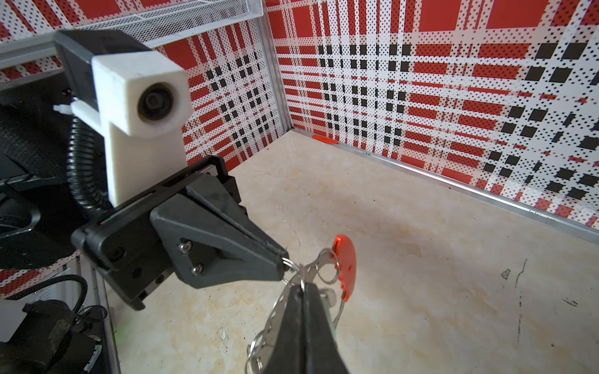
How far away does pixel (167, 101) sit from the point where this was shot? Tell me briefly. The distance from the camera to pixel (167, 101) is 11 cm.
Give me the direct distance from pixel (167, 101) to pixel (297, 154). Tell me briefly. The real-world distance between pixel (167, 101) and pixel (297, 154) is approximately 64 cm.
Is pixel (133, 165) farther from the camera than pixel (434, 146), or is it the other way around? Tell me briefly. Out of pixel (133, 165) and pixel (434, 146), the one further from the camera is pixel (434, 146).
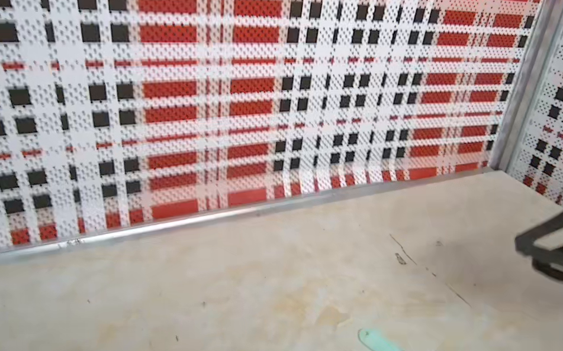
How far away does pixel (300, 12) sit from the point where this was shot? Tell me briefly. The distance from the camera to pixel (300, 12) is 55 cm.
Give me the direct distance from pixel (300, 12) to pixel (23, 329). Tell me briefly. The real-world distance between pixel (300, 12) and pixel (23, 329) is approximately 47 cm.
Is pixel (440, 283) farther from the camera than pixel (23, 329), or is it the other way around? Tell me briefly. Out of pixel (440, 283) and pixel (23, 329), the one further from the camera is pixel (440, 283).
